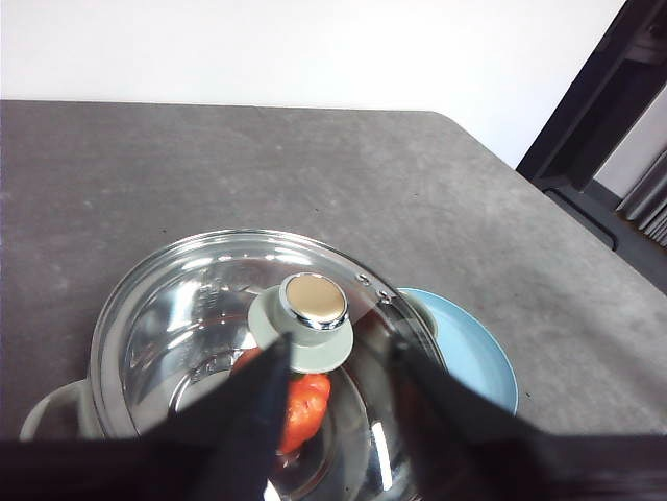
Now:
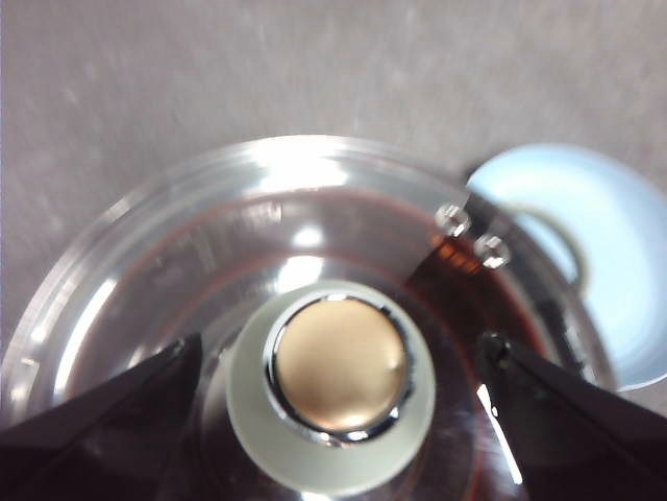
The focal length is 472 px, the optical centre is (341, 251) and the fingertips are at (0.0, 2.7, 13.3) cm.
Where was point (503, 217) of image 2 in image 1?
[391, 284]
